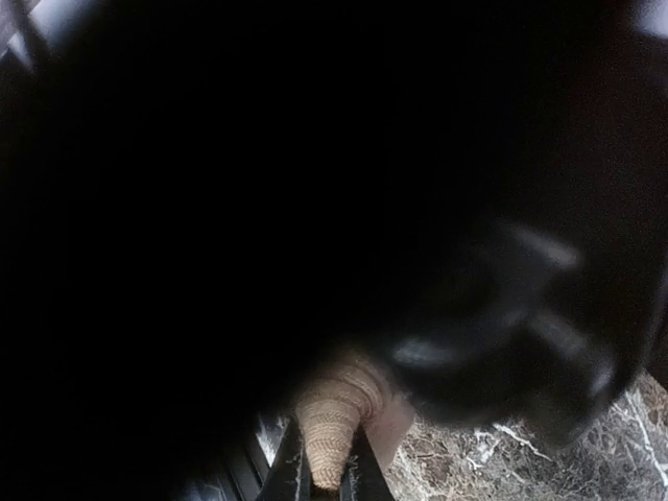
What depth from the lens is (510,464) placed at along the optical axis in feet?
0.897

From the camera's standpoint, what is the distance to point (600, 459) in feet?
0.794

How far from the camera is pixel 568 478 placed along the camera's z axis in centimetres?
24.4

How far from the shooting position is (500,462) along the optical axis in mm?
278

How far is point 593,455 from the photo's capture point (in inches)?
9.76

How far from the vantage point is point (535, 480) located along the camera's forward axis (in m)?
0.255

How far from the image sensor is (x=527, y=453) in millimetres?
276

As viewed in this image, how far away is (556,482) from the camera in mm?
246

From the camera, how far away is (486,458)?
28.5cm
